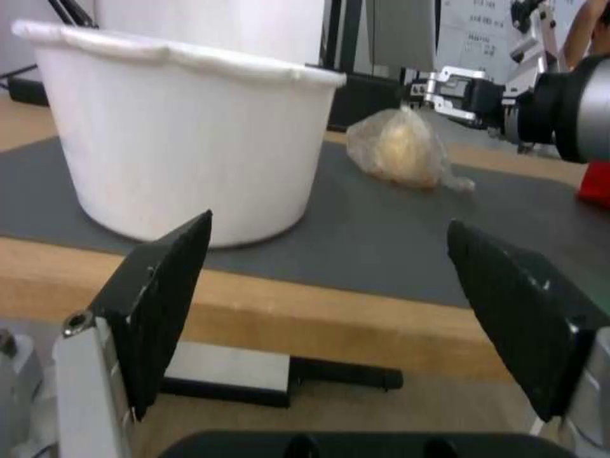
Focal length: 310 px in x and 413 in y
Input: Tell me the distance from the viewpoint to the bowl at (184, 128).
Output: 178mm
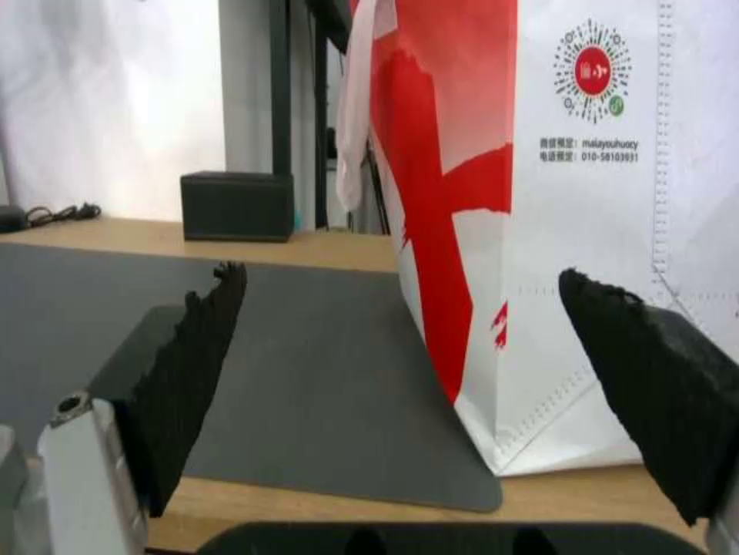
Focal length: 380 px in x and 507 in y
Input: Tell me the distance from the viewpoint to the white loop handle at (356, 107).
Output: 294mm
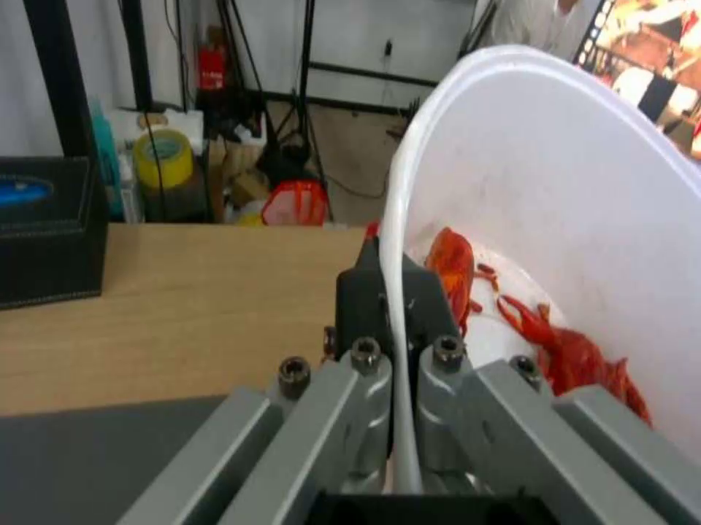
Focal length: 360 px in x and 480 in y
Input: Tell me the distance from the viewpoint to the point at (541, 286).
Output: 238mm
